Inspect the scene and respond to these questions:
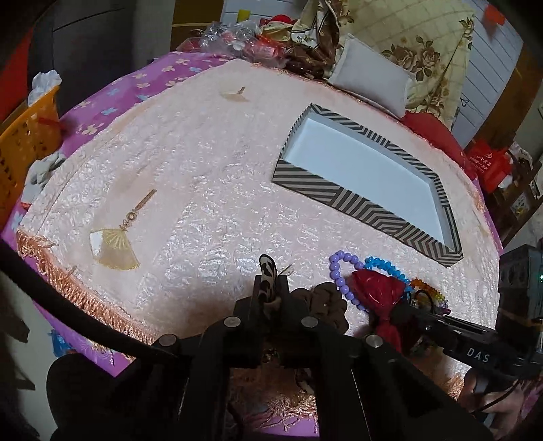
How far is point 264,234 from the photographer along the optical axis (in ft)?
0.70

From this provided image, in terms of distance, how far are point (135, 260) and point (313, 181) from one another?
0.20m

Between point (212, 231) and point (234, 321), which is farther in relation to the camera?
point (212, 231)

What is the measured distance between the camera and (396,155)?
365 mm

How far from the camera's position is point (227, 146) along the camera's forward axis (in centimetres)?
27.8

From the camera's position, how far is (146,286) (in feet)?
0.51

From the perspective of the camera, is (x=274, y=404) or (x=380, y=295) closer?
(x=274, y=404)

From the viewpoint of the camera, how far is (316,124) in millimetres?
368

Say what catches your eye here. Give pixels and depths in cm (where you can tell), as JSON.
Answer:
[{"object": "empty striped box", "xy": [342, 200], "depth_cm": 23.7}, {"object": "orange basket", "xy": [23, 142]}, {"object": "gold fan ornament", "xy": [113, 244], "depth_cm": 16.4}, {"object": "brown scrunchie", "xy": [325, 302], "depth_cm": 17.1}, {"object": "leopard-print bow", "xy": [267, 271]}]

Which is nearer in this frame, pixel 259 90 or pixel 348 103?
pixel 259 90

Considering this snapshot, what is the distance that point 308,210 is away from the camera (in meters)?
0.24

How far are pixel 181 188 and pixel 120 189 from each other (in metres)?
0.08

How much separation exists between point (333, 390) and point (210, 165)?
0.26 m

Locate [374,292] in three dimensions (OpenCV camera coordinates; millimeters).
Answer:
(96, 61, 174)

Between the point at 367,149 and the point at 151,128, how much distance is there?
39.9cm

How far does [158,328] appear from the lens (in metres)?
0.14

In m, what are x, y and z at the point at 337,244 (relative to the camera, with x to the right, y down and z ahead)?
(0.074, 0.018, 0.227)

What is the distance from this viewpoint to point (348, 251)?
0.23 m
